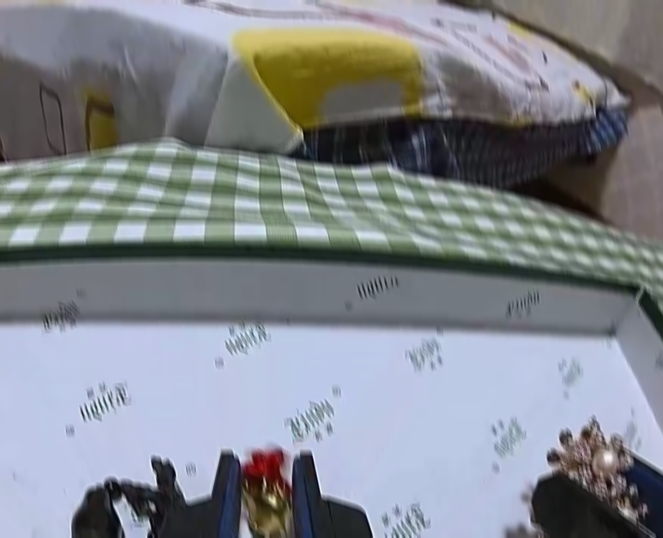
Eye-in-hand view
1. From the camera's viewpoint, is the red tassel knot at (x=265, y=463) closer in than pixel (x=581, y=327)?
Yep.
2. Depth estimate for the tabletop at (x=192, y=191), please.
10.4 inches.
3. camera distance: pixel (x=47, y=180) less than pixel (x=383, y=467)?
Nope.
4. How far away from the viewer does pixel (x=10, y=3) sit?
27.4 inches.
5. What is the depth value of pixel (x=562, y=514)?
4.1 inches.
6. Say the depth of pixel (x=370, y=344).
7.1 inches.
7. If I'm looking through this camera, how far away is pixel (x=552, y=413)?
6.7 inches.
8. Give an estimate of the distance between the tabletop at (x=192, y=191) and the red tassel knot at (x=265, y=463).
7.2 inches.
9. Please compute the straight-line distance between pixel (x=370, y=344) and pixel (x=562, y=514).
3.9 inches.
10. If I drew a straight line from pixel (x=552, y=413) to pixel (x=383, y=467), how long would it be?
3.2 inches.
